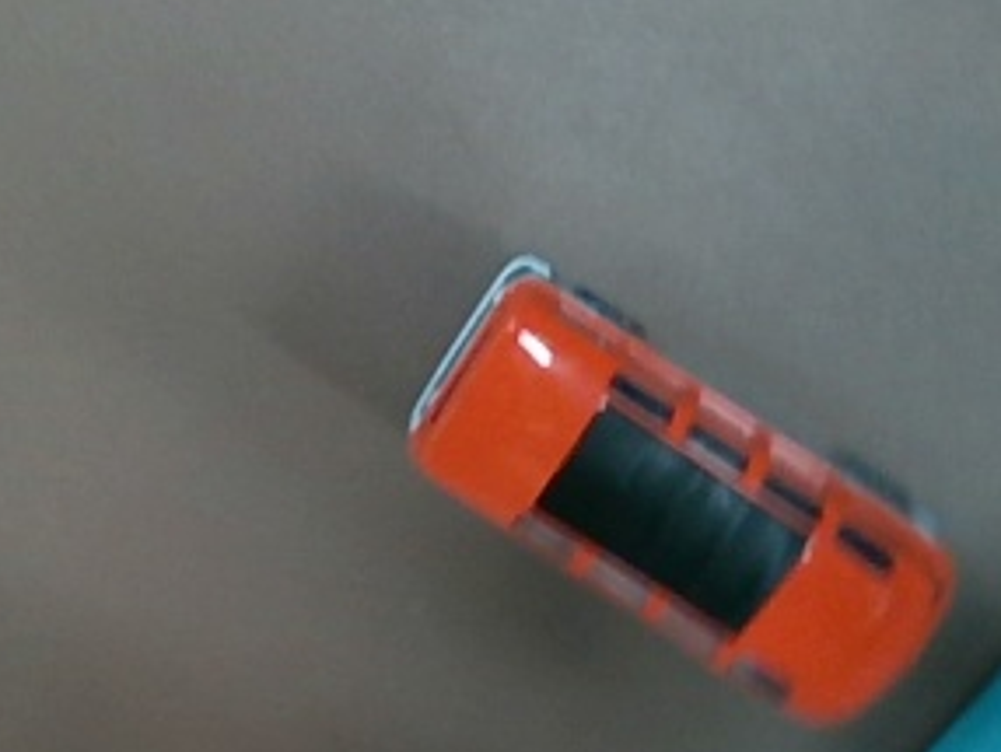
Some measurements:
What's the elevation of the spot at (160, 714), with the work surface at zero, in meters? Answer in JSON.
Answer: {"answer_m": 0.000}
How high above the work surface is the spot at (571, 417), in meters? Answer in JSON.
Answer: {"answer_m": 0.058}
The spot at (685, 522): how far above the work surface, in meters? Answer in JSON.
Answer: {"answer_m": 0.058}
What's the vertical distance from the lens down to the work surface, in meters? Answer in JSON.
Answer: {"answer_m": 0.327}
